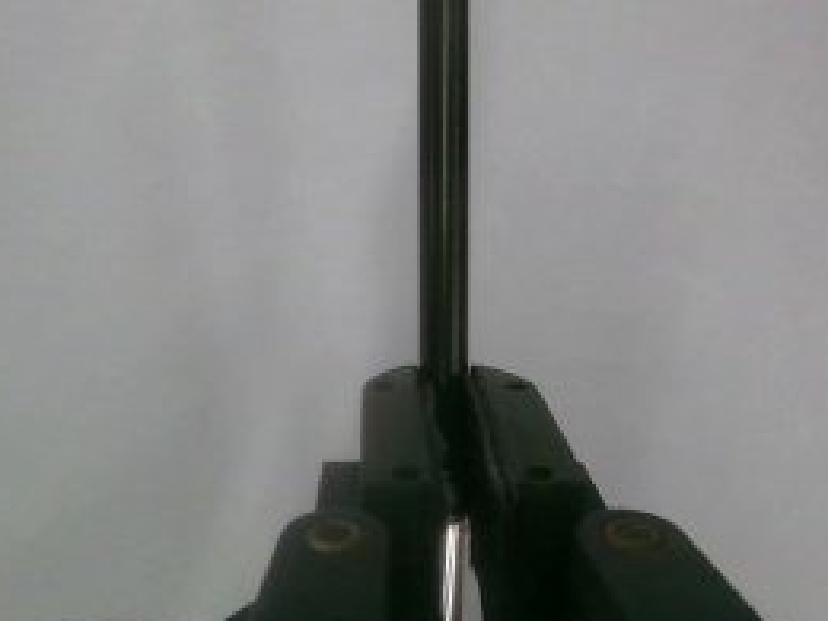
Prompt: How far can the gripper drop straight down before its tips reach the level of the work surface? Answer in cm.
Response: 3.6

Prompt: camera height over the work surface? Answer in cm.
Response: 14.5

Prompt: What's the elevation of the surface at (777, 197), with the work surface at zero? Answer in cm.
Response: 0.0

